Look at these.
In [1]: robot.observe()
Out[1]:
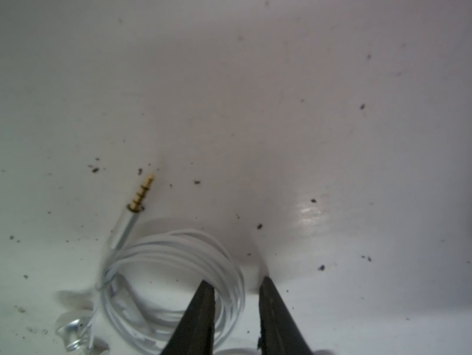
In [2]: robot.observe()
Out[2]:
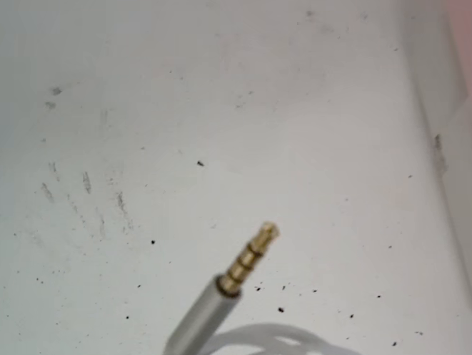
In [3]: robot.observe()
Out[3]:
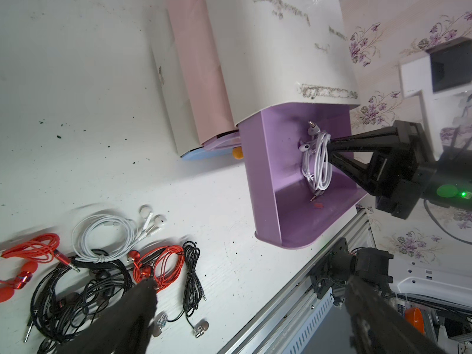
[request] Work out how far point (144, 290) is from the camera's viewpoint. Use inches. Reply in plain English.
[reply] Maybe 3.5 inches.
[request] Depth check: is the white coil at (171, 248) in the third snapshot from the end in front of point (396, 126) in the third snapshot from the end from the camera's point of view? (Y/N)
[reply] N
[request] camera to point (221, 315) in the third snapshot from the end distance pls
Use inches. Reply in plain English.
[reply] It's about 3.8 inches away.
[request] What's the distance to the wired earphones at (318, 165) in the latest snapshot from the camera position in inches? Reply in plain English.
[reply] Looks like 10.9 inches.
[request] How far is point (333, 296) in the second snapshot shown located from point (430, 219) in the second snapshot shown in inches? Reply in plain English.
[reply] My estimate is 3.5 inches.
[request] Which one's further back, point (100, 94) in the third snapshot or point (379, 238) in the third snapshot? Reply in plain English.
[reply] Point (379, 238) in the third snapshot, by depth.
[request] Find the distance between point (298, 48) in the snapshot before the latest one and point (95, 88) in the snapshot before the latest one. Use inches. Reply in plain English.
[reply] It comes to 5.7 inches.
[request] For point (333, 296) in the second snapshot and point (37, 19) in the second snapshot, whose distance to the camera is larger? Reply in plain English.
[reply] Point (37, 19) in the second snapshot, I'd say.
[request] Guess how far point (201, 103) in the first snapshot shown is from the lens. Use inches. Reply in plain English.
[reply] It's roughly 2.4 inches from the lens.
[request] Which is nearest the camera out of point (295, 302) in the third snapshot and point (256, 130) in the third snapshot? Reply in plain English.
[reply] Point (256, 130) in the third snapshot is the nearer one.
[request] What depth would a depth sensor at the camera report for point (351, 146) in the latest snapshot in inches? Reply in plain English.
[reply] It's roughly 9.6 inches from the lens.
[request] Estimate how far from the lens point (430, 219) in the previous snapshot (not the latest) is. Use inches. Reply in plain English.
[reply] The depth is 13.0 inches.
